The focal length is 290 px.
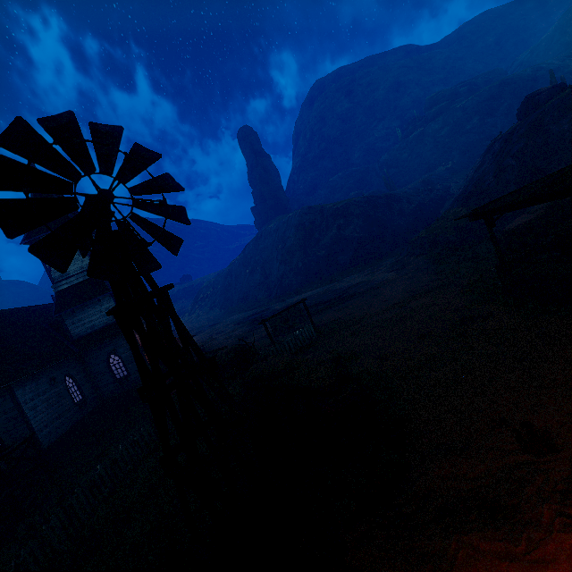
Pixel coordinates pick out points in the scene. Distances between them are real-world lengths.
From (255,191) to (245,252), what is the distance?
18843 millimetres

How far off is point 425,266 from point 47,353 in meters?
27.3

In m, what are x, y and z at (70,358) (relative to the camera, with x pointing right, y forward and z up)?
(-14.83, 19.66, -5.01)

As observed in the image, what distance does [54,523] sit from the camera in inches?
314

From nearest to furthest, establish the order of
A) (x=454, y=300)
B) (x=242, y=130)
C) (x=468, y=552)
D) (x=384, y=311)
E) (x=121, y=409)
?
(x=468, y=552) < (x=454, y=300) < (x=384, y=311) < (x=121, y=409) < (x=242, y=130)

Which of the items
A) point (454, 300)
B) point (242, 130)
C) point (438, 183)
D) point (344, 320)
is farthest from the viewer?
point (242, 130)

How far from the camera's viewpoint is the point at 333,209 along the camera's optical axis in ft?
154

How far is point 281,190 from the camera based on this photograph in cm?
7825

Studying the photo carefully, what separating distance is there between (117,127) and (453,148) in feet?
219

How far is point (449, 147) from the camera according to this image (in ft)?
187

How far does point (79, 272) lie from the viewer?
20828 millimetres

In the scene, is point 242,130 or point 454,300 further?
point 242,130

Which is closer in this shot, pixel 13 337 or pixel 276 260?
pixel 13 337

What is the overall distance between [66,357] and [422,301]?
22.2 metres

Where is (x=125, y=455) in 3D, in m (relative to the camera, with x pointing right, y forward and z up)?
(-6.14, 10.94, -6.48)

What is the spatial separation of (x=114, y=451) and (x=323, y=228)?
41.0 meters

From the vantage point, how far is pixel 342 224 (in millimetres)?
43531

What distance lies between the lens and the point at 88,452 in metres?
14.3

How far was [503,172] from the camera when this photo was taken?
80.6 feet

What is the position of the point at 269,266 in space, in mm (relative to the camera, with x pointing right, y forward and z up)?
(-3333, 57656, 3874)

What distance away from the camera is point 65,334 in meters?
21.1

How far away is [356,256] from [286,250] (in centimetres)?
1501

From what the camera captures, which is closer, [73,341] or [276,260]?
[73,341]
